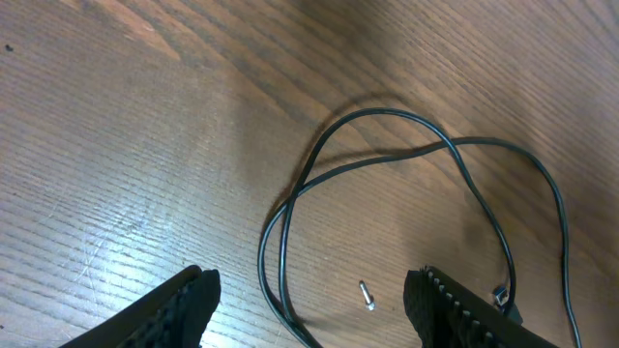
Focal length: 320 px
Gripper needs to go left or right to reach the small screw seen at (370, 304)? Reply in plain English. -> Compared with the jaws, the small screw seen at (370, 304) is off to the right.
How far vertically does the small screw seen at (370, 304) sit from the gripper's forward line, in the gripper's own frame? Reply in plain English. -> To line the gripper up with the small screw seen at (370, 304) in its own frame, it must move 5.1 inches down.
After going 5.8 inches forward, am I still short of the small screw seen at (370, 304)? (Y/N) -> N.
